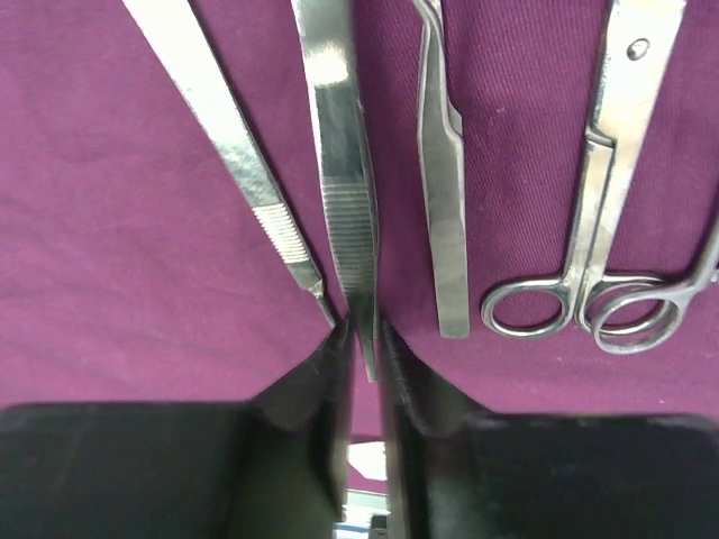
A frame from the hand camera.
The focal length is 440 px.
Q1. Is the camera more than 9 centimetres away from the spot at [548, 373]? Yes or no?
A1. Yes

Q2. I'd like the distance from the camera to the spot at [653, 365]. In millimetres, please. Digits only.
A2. 146

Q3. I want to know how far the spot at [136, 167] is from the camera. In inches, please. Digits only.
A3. 4.3

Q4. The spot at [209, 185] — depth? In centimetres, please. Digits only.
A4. 11.1

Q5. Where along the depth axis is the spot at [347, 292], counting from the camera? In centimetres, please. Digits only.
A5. 13.0

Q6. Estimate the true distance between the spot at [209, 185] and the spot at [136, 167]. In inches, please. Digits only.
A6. 0.7

